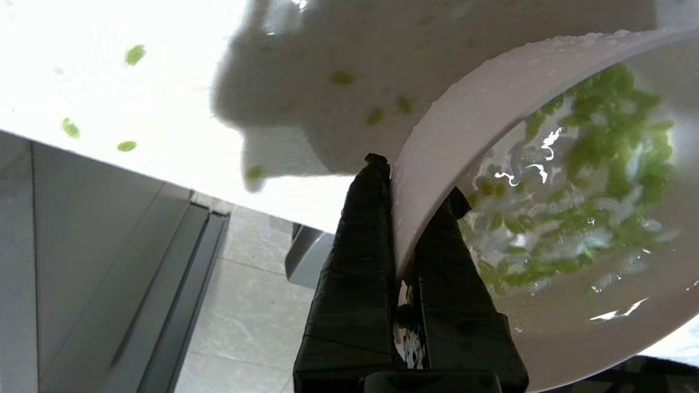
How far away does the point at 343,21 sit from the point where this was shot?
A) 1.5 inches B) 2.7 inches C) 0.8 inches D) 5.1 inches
D
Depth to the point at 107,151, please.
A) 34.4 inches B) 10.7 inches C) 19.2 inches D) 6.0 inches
D
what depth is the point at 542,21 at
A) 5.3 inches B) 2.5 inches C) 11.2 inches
A
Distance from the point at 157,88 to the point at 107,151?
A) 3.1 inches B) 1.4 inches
B
